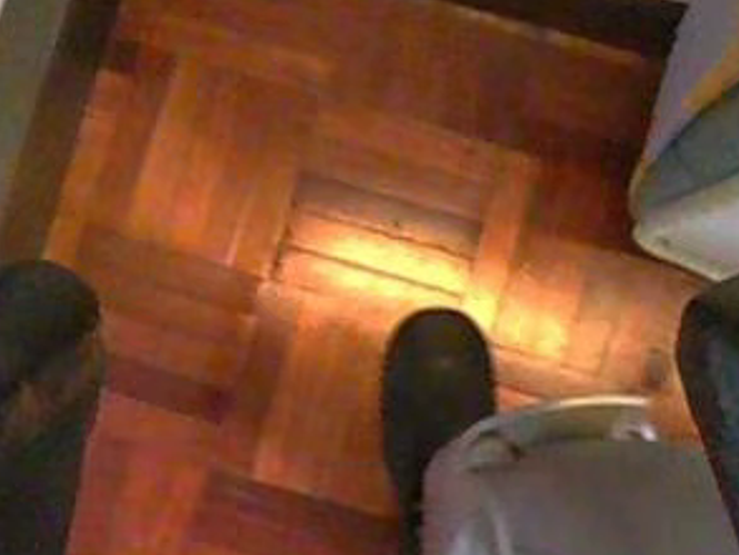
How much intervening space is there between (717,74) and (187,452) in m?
0.403

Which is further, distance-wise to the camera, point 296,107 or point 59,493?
point 296,107

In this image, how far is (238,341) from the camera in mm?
666

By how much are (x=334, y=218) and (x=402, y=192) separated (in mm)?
47

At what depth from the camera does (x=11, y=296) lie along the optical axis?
8.8cm

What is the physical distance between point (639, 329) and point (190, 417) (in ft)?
0.967

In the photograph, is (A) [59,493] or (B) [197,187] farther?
(B) [197,187]

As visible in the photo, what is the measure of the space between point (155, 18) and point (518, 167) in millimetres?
260

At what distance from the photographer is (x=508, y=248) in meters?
0.668

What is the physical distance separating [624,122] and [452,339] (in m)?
0.181

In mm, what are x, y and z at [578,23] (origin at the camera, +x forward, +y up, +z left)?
(658, 162, -133)

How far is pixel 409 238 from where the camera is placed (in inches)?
26.34

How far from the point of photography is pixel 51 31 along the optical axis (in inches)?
22.85

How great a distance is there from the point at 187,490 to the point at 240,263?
0.495ft

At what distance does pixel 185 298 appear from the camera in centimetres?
66.7

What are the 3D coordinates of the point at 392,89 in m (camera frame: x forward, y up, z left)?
(0.673, 0.123, -0.014)

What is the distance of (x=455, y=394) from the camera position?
0.627m

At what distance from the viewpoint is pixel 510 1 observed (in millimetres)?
655

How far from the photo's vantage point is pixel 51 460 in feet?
0.275

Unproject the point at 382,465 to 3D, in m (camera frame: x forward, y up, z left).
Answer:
(0.662, -0.121, -0.007)
